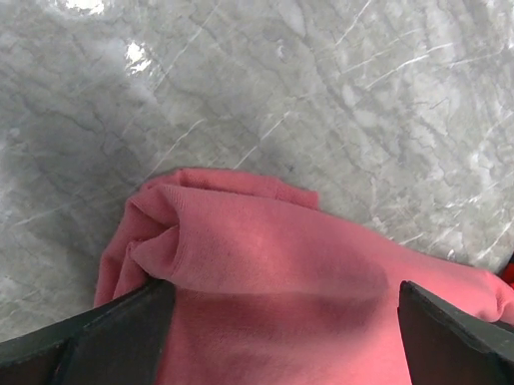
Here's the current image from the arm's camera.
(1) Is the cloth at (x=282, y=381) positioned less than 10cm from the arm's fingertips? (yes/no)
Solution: Yes.
